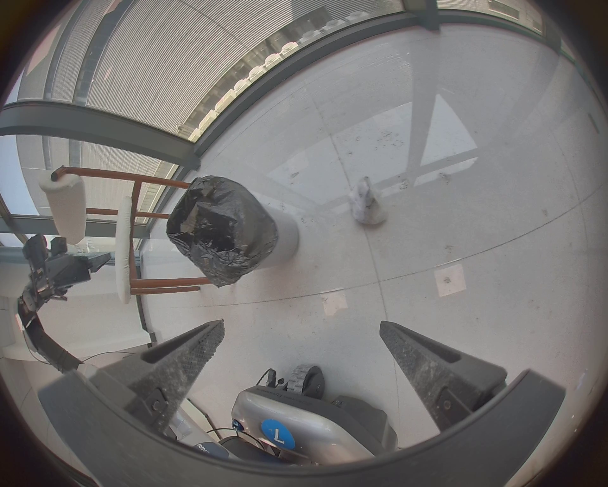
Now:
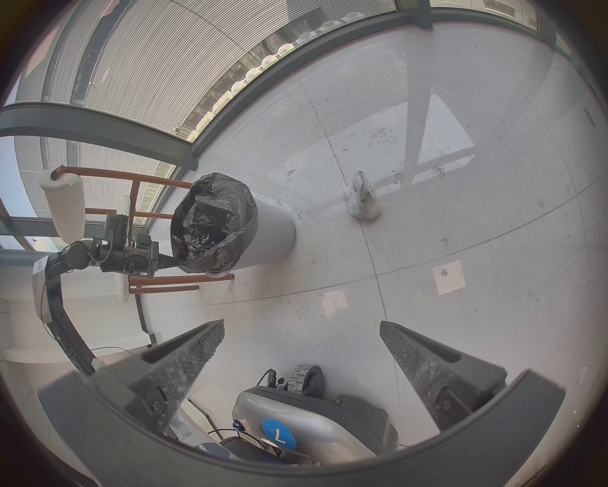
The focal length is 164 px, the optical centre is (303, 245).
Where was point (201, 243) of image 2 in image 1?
[204, 248]
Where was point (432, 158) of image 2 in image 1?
[435, 160]
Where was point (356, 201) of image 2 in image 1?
[361, 207]
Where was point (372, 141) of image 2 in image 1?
[378, 145]
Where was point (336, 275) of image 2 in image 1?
[339, 279]
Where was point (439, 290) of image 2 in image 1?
[440, 294]
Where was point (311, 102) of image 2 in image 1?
[316, 103]
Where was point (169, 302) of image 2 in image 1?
[170, 301]
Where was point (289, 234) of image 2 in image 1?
[293, 238]
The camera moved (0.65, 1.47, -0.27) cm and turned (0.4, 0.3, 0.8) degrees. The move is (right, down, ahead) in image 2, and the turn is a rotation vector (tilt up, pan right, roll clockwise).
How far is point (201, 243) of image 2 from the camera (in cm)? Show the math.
In image 1: (204, 248)
Lens distortion: too large to triangulate
Depth by eye ≈ 38.9 cm
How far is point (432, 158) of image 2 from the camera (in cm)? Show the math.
In image 1: (435, 160)
Lens distortion: too large to triangulate
Depth by eye ≈ 33.3 cm
